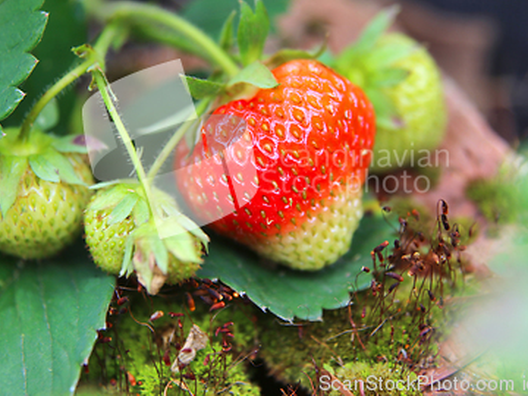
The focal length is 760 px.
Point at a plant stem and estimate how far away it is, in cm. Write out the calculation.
Position in the image: (123, 137)
Edges: (96, 69), (157, 217)
Size in the image = √((157 − 96)² + (217 − 69)²) = 160 px
True size ≈ 2.3 cm
Distance from the camera = focal length × true size ÷ size in the image = 760 × 2.3 ÷ 160 = 10.9 cm
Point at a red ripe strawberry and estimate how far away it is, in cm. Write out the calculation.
Position in the image: (285, 166)
Edges: (235, 238), (345, 79)
Size in the image = √((345 − 235)² + (238 − 79)²) = 193 px
True size ≈ 2.8 cm
Distance from the camera = focal length × true size ÷ size in the image = 760 × 2.8 ÷ 193 = 11.0 cm
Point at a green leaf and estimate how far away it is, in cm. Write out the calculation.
Position in the image: (294, 282)
Edges: (198, 276), (393, 236)
Size in the image = √((393 − 198)² + (276 − 236)²) = 199 px
True size ≈ 3.0 cm
Distance from the camera = focal length × true size ÷ size in the image = 760 × 3.0 ÷ 199 = 11.5 cm
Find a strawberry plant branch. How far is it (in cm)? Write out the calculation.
Position in the image: (175, 25)
Edges: (115, 2), (238, 68)
Size in the image = √((238 − 115)² + (68 − 2)²) = 140 px
True size ≈ 2.3 cm
Distance from the camera = focal length × true size ÷ size in the image = 760 × 2.3 ÷ 140 = 12.5 cm
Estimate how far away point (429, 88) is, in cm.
14.5
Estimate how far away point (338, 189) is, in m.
0.114
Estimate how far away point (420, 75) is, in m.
0.145
